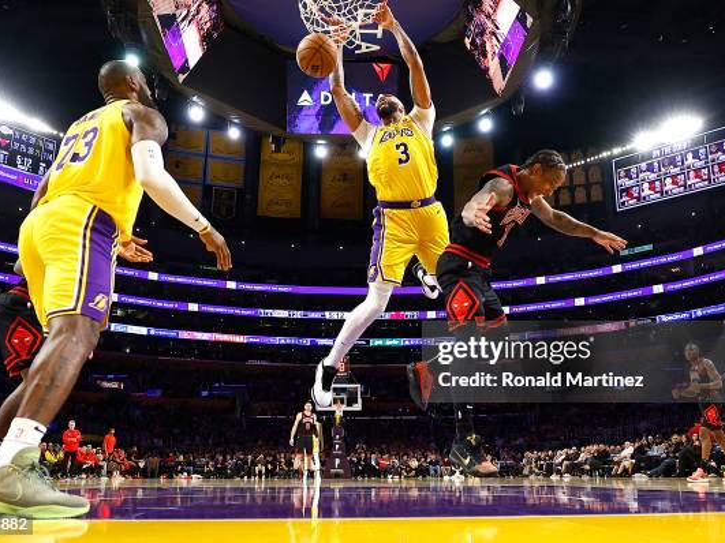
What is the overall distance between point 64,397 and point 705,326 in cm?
3329

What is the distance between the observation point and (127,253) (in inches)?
155

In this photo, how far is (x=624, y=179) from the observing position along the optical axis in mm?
32557

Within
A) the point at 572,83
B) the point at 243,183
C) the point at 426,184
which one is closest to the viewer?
the point at 426,184

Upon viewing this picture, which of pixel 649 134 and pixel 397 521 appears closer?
pixel 397 521

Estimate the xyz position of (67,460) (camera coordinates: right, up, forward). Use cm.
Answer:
(-697, -447, 1489)

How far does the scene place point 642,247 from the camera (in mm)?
33085

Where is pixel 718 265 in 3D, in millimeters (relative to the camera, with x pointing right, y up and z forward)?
(16954, 293, 30758)

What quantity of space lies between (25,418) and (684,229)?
3510cm

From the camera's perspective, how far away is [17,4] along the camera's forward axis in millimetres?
19922

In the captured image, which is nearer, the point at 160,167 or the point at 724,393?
the point at 160,167

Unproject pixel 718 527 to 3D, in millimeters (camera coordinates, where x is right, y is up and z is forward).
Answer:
(1411, -1014, 2559)

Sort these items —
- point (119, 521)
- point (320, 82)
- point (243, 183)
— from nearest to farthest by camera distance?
1. point (119, 521)
2. point (320, 82)
3. point (243, 183)

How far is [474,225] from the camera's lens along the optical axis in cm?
440

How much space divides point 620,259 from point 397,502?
32703 mm

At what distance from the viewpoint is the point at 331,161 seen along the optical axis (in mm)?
32345

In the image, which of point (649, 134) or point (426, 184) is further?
point (649, 134)

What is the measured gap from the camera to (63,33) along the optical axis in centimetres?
2180

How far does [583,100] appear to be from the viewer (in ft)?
95.3

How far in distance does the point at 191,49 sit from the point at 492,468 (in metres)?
12.3

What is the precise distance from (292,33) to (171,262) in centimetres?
2175

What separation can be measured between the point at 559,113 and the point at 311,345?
58.6 ft

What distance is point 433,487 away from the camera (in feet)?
25.0
